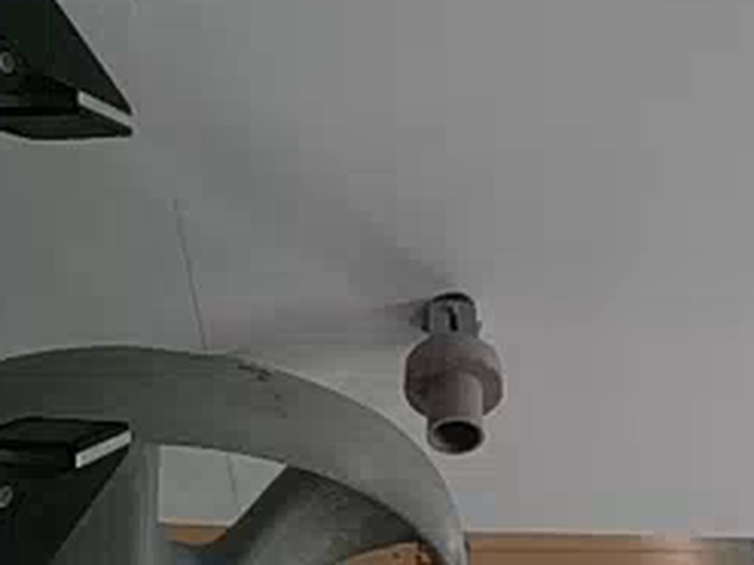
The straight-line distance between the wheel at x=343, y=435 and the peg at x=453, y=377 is 19.8cm.
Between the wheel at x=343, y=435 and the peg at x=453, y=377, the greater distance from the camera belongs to the peg.
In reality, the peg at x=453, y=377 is 6.6cm wide.
